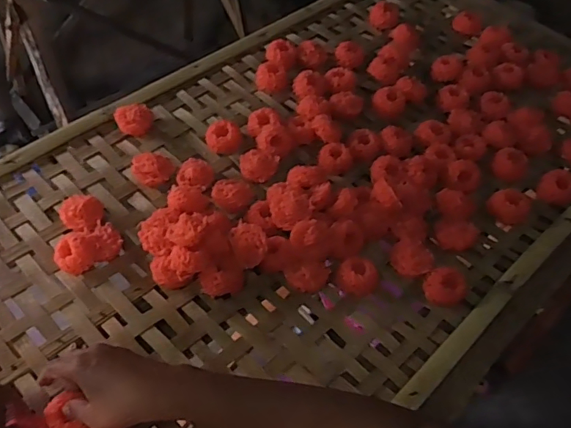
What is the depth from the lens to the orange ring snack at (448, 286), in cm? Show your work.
Edges: (422, 286), (468, 286)
Physical size across the view ≈ 5.6 cm
Size in pixels = 468 − 422 = 46 px
Focal length ≈ 500 px
Depth = focal length × physical size ÷ size in pixels = 500 × 5.6 ÷ 46 = 60.9 cm
